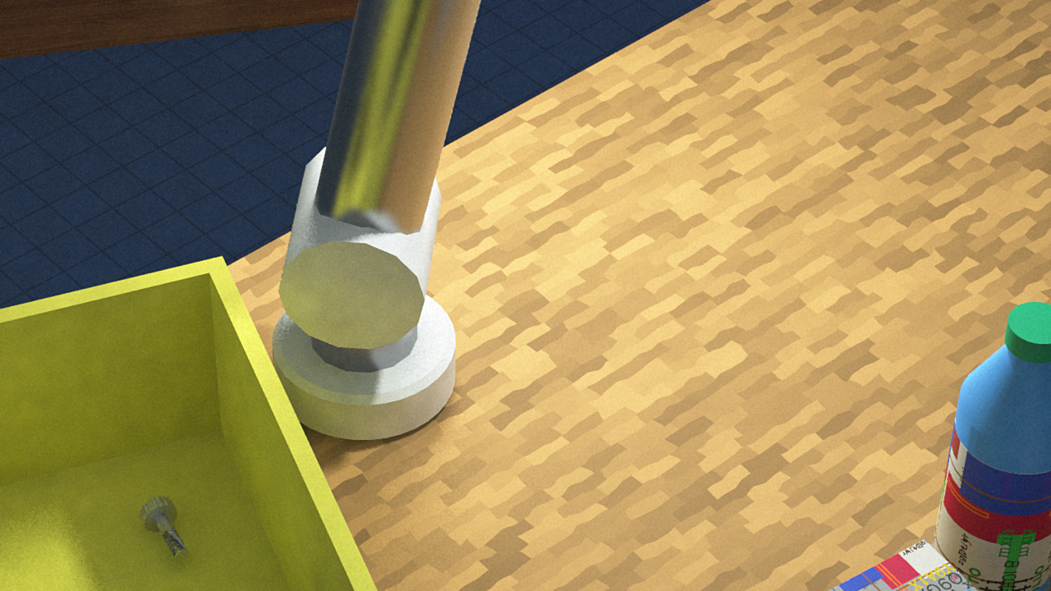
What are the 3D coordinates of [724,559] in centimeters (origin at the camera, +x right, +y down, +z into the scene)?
(10.6, 14.0, 148.7)

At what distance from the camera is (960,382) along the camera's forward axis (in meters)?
1.590

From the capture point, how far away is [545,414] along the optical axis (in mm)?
1564

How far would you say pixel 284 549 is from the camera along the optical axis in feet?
4.758

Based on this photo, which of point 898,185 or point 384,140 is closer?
point 384,140

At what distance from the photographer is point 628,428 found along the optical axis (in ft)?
5.109

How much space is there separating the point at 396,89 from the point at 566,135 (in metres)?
0.357

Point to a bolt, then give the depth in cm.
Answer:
(162, 521), 147.6 cm

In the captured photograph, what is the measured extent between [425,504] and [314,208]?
0.562 ft

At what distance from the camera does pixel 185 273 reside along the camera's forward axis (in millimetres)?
1465

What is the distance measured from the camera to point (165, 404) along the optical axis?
1.516 m

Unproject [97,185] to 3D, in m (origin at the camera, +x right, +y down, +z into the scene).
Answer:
(-0.470, -0.120, 3.075)

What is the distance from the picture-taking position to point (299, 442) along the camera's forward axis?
1.376m

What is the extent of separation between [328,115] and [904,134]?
1.498 meters

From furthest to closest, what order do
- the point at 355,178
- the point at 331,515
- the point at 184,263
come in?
1. the point at 184,263
2. the point at 355,178
3. the point at 331,515

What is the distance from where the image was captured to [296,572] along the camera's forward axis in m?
1.435

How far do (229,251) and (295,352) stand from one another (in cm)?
146.9

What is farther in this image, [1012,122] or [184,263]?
[184,263]
